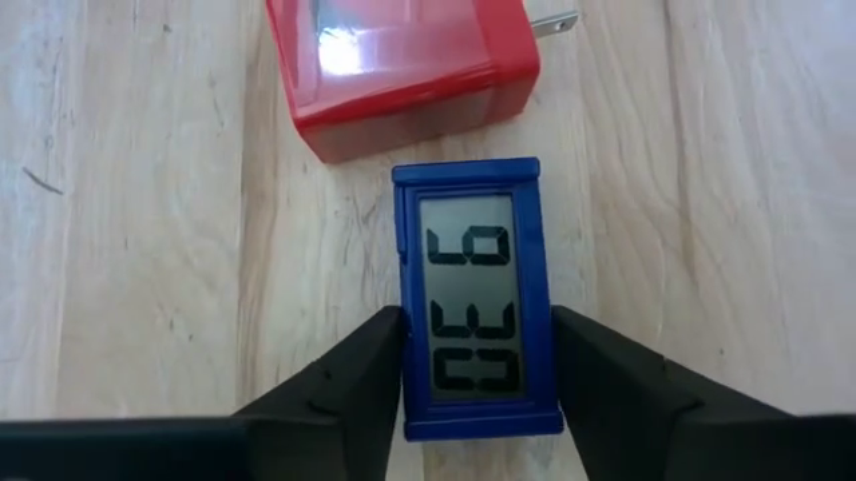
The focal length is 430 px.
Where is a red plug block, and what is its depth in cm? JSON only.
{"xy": [400, 60], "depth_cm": 9.8}
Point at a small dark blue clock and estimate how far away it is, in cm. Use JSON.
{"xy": [471, 294], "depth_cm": 9.7}
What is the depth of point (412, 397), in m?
0.094
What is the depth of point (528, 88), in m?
0.105
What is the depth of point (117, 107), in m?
0.124
